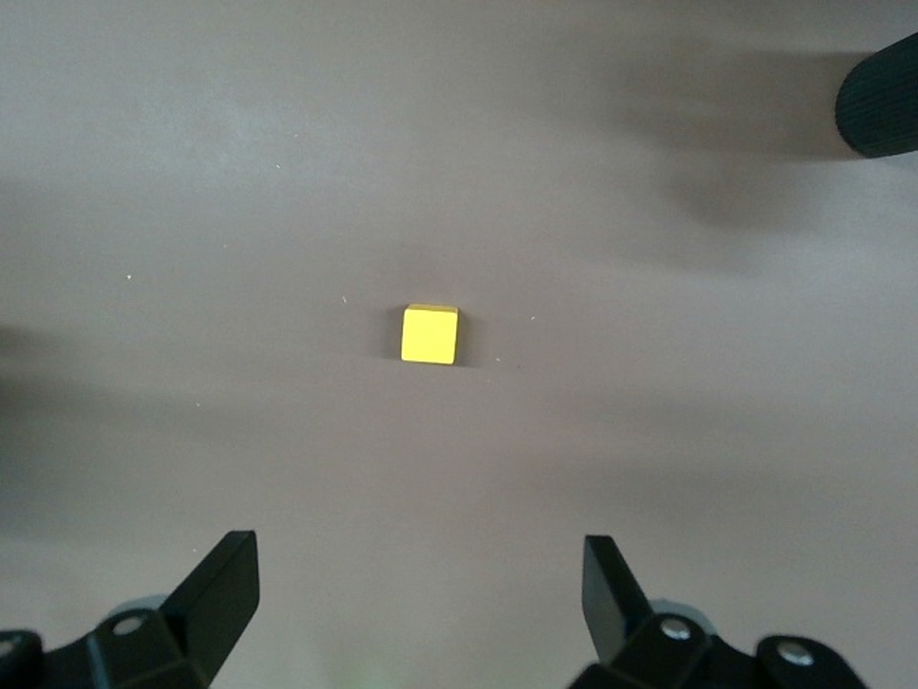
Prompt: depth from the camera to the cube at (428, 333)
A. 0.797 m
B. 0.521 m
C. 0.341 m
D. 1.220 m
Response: B. 0.521 m

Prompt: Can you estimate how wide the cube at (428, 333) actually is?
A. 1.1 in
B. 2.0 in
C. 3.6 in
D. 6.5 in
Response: B. 2.0 in

